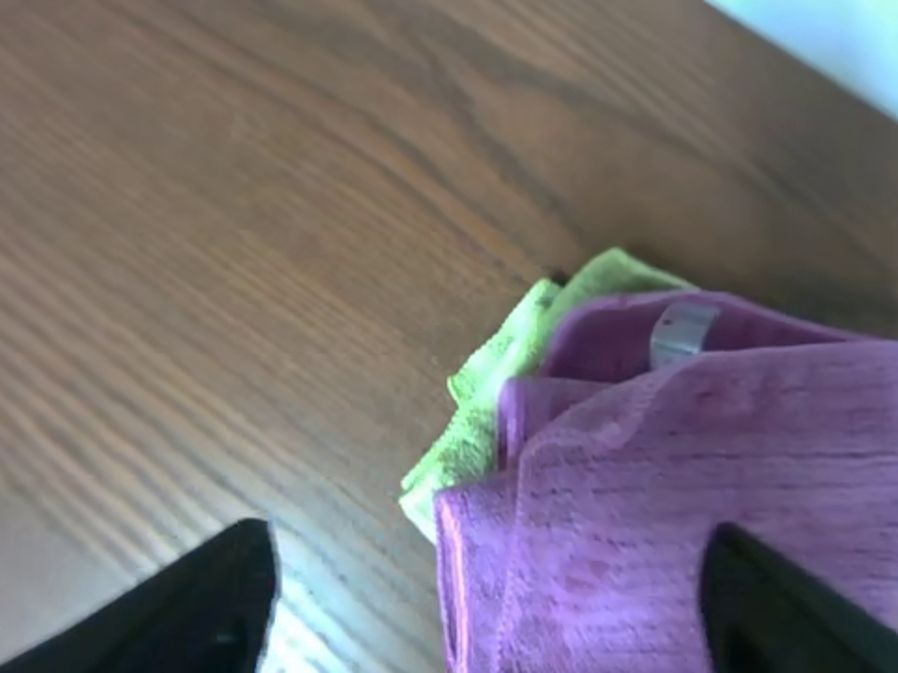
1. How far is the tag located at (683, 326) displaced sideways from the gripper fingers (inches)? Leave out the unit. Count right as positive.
+2.9
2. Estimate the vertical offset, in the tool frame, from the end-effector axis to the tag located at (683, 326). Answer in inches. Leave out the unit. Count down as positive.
+0.9
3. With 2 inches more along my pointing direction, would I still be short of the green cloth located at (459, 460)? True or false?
true
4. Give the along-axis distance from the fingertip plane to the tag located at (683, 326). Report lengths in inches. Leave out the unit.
5.2
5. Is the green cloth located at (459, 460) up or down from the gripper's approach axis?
down
